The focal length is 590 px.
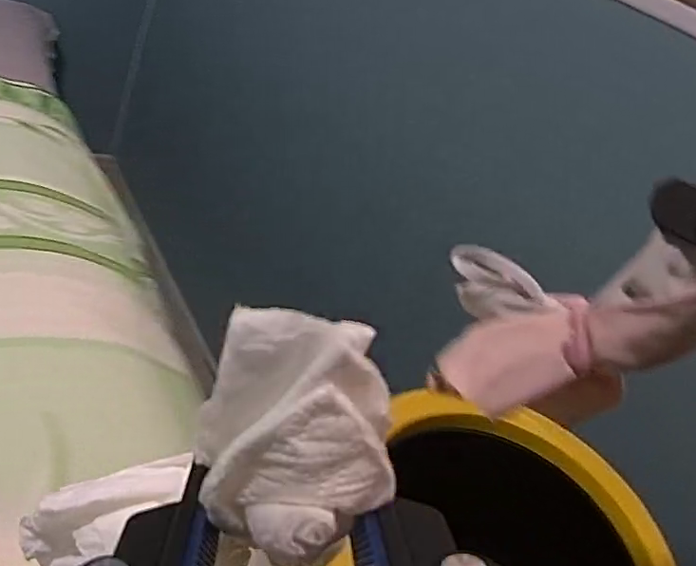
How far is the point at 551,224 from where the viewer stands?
1.788 feet

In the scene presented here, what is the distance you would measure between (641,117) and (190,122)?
3.212 feet

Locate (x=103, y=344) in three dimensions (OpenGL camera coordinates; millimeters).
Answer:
(-148, -37, -333)

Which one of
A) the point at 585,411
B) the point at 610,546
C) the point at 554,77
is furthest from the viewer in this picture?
the point at 554,77

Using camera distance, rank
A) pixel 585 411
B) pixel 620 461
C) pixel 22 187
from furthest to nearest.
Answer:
pixel 620 461 → pixel 22 187 → pixel 585 411

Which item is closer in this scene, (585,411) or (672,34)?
(585,411)

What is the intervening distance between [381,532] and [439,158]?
0.611 metres

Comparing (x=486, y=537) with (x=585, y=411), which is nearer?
(x=585, y=411)

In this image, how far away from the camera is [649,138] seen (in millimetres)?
458

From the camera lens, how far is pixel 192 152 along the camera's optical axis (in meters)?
1.199

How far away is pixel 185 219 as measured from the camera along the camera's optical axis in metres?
1.223

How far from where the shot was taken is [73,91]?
1472mm

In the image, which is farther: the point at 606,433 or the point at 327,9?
the point at 327,9

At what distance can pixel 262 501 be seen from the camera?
0.086m

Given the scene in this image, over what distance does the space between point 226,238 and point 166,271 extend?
293 mm

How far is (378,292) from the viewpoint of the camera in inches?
29.25

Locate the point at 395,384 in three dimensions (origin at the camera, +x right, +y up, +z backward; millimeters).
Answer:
(60, -125, -717)

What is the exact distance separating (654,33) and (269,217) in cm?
66.7

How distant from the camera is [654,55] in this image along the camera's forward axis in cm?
44.5

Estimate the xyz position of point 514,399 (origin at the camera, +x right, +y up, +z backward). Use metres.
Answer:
(0.055, -0.037, -0.183)

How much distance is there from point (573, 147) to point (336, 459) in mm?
512

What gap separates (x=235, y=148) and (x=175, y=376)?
75.3 cm

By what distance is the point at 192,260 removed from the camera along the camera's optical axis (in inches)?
46.98
